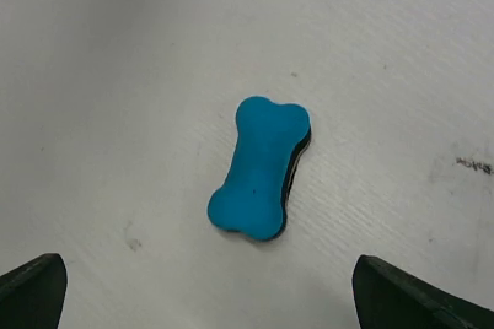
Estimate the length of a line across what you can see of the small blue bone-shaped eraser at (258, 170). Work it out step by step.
Real size ≈ 6.9 cm
Opposite edges: (241, 233), (278, 104)
Size in pixels = √((278 − 241)² + (233 − 104)²) = 134 px
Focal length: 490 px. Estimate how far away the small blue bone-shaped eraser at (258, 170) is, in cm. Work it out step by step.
Distance = focal length × real size ÷ size in pixels = 490 × 6.9 ÷ 134 = 25.2 cm
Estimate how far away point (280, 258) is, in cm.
25.6
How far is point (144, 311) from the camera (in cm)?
26.8
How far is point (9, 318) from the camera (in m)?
0.111
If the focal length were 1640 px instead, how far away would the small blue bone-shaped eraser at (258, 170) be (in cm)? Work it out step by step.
Distance = focal length × real size ÷ size in pixels = 1640 × 6.9 ÷ 134 = 84.4 cm
